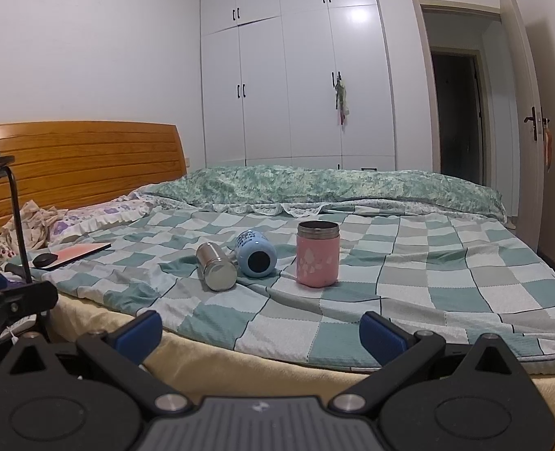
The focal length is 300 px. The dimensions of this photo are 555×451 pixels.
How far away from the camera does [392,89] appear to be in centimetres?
206.7

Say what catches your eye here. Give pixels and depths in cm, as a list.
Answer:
- pink cup [317,253]: 53.7 cm
- silver steel cup [215,266]: 55.0 cm
- wooden headboard [77,160]: 142.9 cm
- light blue cup [255,253]: 59.9 cm

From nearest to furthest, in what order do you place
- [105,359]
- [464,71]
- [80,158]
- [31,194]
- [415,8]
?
[105,359], [31,194], [80,158], [415,8], [464,71]

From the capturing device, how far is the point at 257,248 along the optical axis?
0.600 meters

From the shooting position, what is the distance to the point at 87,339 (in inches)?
3.03

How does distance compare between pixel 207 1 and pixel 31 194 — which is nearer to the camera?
pixel 31 194

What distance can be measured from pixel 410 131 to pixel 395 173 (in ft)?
3.500

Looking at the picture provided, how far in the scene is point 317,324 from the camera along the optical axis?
0.413 m

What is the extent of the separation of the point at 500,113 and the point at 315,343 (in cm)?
357.2

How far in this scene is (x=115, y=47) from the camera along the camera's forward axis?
166.2 centimetres

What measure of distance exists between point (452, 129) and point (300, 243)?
3625 millimetres

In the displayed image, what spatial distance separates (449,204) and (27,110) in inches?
83.01

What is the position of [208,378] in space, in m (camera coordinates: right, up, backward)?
(-0.086, -0.194, -0.344)

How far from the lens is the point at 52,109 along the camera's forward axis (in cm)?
130.5

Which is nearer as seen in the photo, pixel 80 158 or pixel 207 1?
pixel 80 158

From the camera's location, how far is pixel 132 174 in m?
1.850

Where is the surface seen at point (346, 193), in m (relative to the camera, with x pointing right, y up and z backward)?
(0.284, 0.135, -1.229)

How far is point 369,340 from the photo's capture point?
0.120 meters
